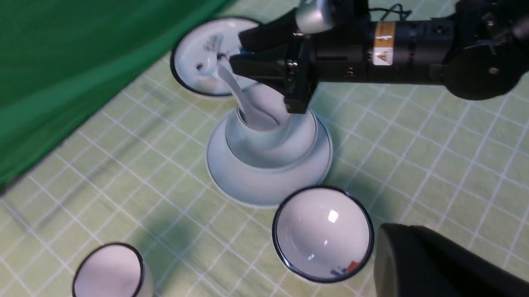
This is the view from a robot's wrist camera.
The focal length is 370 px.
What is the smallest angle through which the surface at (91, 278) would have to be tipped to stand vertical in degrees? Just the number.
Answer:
35
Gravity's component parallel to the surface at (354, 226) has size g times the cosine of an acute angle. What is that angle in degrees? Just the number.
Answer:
40
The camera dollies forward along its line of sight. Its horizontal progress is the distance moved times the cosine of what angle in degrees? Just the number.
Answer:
57
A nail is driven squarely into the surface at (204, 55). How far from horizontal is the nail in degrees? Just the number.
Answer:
89
